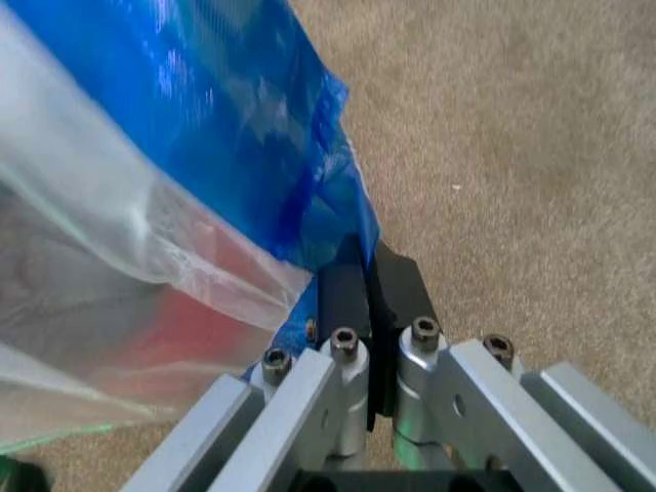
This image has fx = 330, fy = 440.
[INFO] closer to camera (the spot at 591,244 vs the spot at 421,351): spot at 421,351
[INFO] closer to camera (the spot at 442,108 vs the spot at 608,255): spot at 608,255
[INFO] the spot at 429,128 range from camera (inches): 14.6
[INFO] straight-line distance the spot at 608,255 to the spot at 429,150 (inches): 7.2
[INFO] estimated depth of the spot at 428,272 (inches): 13.0
